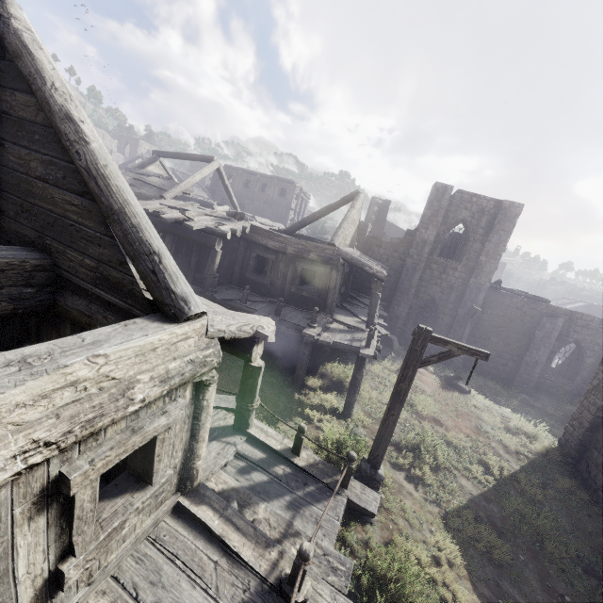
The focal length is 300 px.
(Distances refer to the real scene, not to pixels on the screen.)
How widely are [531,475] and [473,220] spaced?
1651 cm

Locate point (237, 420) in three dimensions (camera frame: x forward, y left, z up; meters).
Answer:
(6.58, 1.39, -2.60)

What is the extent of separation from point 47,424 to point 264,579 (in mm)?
3675

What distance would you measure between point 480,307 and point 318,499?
69.6 ft

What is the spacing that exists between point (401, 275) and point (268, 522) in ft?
67.0

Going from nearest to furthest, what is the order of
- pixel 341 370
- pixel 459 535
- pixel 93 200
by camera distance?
pixel 93 200, pixel 459 535, pixel 341 370

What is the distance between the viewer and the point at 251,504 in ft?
17.1

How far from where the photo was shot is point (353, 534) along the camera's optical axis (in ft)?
21.4

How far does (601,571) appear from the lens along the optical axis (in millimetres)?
8336

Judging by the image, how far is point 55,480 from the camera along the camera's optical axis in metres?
2.54

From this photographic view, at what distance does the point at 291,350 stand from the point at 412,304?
12.7 metres

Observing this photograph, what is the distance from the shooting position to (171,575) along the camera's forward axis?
3.79 metres

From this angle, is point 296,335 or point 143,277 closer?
point 143,277

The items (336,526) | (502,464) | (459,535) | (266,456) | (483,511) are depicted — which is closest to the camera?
(336,526)

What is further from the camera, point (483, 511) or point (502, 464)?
point (502, 464)

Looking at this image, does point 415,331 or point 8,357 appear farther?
point 415,331

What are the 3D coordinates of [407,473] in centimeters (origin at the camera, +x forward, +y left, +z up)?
(988, -347, -563)

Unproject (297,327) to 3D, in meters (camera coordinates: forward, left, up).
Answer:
(11.88, 0.17, -1.02)

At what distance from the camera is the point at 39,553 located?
262 centimetres

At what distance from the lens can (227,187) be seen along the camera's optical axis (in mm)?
20531

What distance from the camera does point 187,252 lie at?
15.4 m

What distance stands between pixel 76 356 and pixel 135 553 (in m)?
3.19

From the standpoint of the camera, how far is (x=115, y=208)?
3576 millimetres
